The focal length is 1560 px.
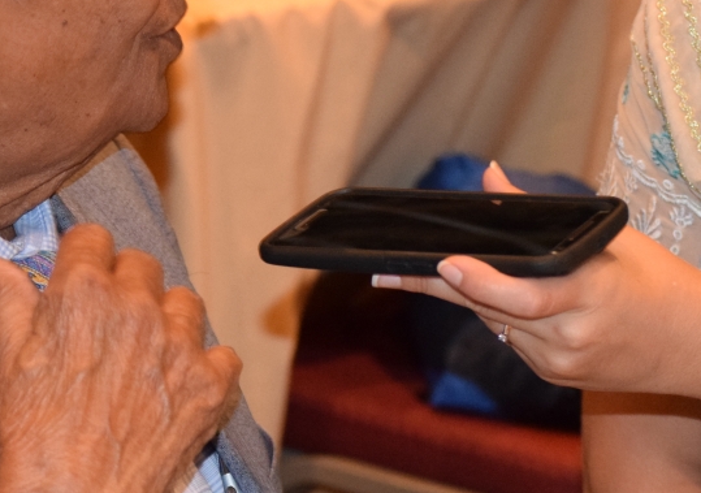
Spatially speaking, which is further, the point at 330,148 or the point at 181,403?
the point at 330,148

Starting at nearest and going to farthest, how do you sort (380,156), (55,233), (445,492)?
(55,233), (445,492), (380,156)

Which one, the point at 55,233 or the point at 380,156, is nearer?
the point at 55,233

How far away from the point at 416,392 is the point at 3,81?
0.99m

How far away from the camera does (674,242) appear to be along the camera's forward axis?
60.7 inches

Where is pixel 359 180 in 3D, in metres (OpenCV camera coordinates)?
(0.01, -0.10, 2.35)

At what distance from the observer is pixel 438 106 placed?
2426 millimetres

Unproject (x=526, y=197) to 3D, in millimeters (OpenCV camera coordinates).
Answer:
(123, -35, 1091)

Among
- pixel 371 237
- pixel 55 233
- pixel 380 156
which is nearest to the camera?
pixel 371 237

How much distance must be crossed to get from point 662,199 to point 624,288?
0.48 metres

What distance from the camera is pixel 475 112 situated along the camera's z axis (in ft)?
8.28

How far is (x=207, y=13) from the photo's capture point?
2.01 meters

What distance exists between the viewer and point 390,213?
1088 millimetres

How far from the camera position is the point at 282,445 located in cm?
210

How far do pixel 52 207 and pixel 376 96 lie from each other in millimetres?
900

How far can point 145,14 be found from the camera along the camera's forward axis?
1.26m

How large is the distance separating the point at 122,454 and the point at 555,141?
5.81 feet

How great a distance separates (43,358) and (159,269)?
0.16 metres

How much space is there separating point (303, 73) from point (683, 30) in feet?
2.40

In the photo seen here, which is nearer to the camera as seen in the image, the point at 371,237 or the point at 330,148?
the point at 371,237

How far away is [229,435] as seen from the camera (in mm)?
1389

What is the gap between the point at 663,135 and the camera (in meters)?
1.51

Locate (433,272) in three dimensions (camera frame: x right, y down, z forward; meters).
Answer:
(0.05, 0.02, 1.01)
